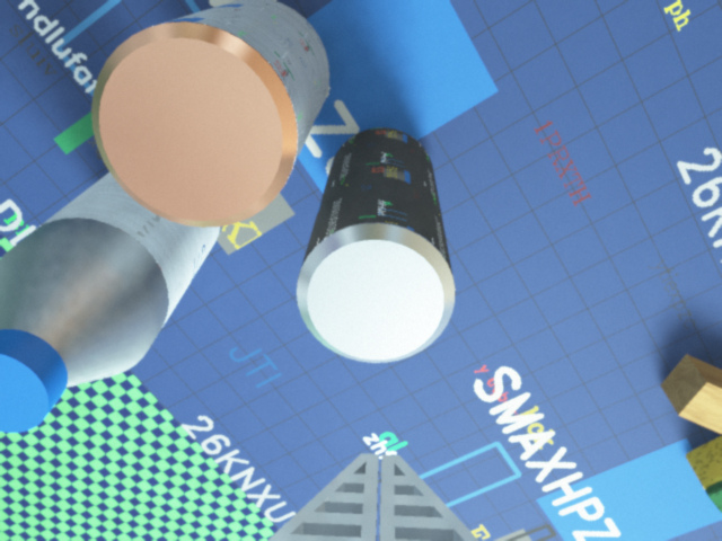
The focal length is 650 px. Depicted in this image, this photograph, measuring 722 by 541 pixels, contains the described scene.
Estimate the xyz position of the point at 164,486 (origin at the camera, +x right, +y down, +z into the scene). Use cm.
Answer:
(-42.9, 47.0, 141.1)

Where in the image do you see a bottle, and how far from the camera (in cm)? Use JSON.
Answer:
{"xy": [88, 296], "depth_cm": 21.9}

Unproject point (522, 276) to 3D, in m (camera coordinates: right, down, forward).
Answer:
(0.089, 0.003, 0.355)

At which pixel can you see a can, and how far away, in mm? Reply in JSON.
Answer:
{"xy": [378, 253], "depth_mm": 205}

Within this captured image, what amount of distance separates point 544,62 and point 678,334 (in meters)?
0.174

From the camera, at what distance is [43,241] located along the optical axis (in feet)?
0.743

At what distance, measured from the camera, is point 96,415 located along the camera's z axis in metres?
1.332

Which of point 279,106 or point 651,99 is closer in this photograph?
point 279,106

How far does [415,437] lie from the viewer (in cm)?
40.8

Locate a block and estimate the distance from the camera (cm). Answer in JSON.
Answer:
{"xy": [696, 392], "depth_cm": 35.1}

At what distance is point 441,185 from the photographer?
0.334 metres

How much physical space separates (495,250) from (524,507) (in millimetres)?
190

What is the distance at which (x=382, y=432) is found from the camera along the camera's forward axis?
0.407 metres

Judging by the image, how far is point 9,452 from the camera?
1388 millimetres

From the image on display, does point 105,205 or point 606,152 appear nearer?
point 105,205

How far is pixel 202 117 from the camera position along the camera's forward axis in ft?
0.659

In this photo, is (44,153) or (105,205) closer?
(105,205)

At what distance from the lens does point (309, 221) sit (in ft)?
1.136

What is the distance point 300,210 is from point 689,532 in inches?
13.30

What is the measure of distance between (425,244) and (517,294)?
0.553ft
